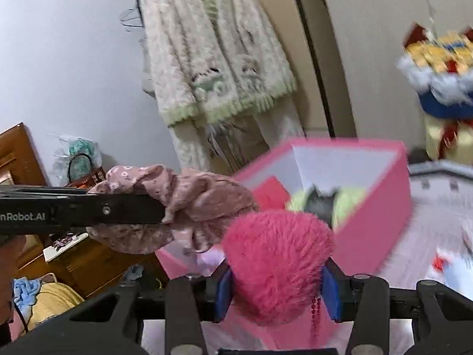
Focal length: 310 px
Input: With the gripper opened to 0.7 inches, will the fluffy pink pom-pom fit between the fingers?
Output: No.
Input: Which has the lower depth value, the scrunchie or the fluffy pink pom-pom?
Output: The fluffy pink pom-pom.
Input: What distance is the pink box from the camera at?
Output: 18.9 inches.
